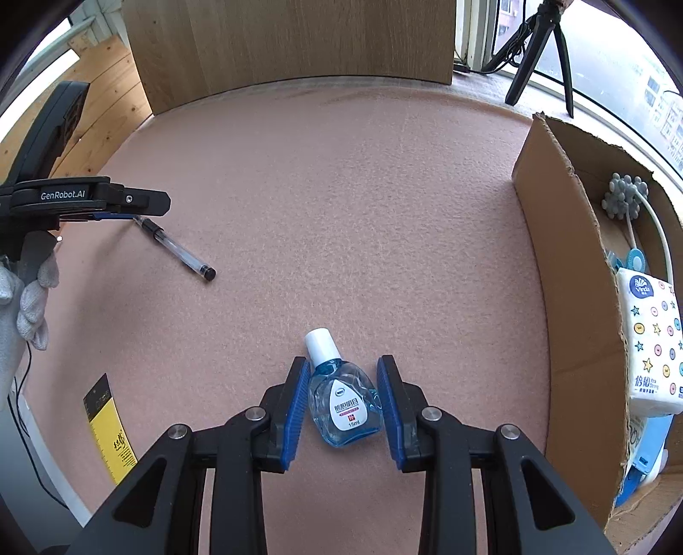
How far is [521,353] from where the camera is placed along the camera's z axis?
11.6 centimetres

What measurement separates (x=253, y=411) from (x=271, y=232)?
0.119m

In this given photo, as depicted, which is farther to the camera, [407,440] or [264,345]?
[264,345]

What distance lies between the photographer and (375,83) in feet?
0.794

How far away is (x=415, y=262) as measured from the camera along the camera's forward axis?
14.3 cm

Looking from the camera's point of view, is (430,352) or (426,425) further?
(430,352)

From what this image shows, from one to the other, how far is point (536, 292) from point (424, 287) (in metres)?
0.073

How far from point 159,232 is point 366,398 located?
20.0 centimetres

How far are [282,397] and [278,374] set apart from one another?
46 mm

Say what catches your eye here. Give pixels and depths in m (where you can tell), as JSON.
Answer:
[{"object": "small blue eye-drop bottle", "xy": [344, 404], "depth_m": 0.099}, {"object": "tissue pack", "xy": [651, 342]}, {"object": "open cardboard box", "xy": [555, 256], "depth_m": 0.108}]

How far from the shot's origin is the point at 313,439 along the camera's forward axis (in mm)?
114

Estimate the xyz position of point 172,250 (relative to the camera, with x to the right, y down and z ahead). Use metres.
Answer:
(-0.130, -0.035, 0.168)

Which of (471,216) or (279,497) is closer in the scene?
(279,497)

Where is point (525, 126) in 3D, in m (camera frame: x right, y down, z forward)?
(0.198, -0.184, 0.187)

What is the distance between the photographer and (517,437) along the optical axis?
58mm

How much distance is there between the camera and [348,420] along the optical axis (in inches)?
3.79

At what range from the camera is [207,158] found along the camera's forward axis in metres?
0.213

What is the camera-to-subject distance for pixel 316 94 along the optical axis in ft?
0.780
